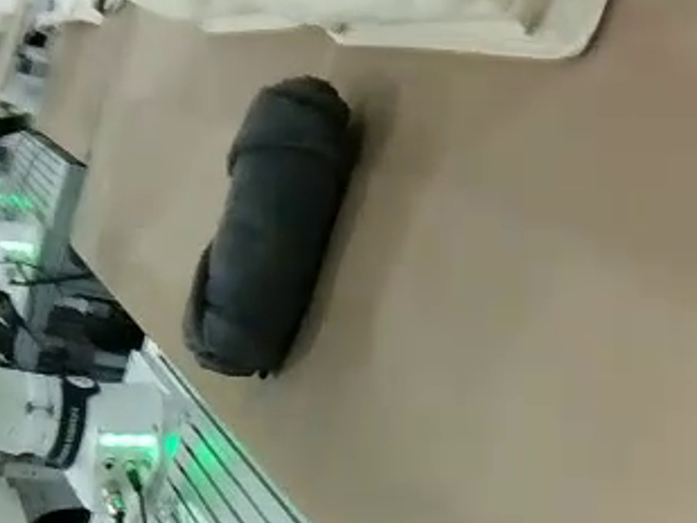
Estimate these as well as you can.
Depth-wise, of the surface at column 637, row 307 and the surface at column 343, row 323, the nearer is the surface at column 637, row 307.
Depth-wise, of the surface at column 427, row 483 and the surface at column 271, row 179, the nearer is the surface at column 427, row 483.
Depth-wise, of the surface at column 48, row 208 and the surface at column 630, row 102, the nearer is the surface at column 630, row 102.
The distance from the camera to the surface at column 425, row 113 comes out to 52 cm.
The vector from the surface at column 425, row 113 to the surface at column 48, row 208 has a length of 175 cm.
